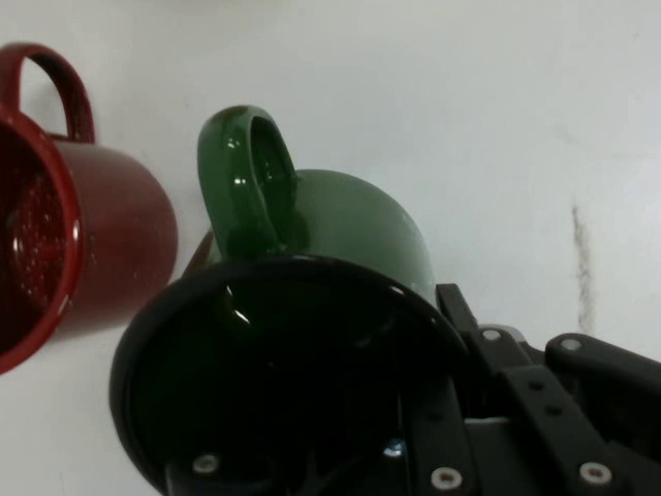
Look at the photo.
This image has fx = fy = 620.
What's the depth of the spot at column 68, row 283 in this frame?
The spot at column 68, row 283 sits about 7.8 inches away.
What's the depth of the spot at column 139, row 107 in this frame?
The spot at column 139, row 107 sits about 11.4 inches away.
What's the depth of the spot at column 128, row 17 in this frame?
The spot at column 128, row 17 sits about 11.4 inches away.
